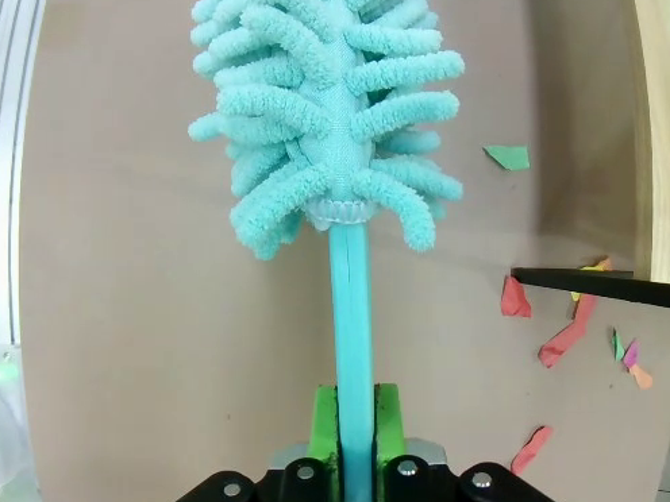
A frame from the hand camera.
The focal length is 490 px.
Operator: Find the depth of the point at (513, 22). Use millimetres. No need to be exact. Return JSON.
Robot: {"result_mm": 358}
Operator: I want to know how far the point at (488, 315) is from the camera. Use millimetres. No need to be exact. Return JSON.
Robot: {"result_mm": 360}
Operator: What's the depth to the point at (408, 101)? Use millimetres. No need to be exact. Return JSON.
Robot: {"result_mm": 103}
Operator: What's nearer the camera in this picture, the point at (466, 99) or the point at (511, 490)? Return JSON.
Robot: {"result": "point at (511, 490)"}
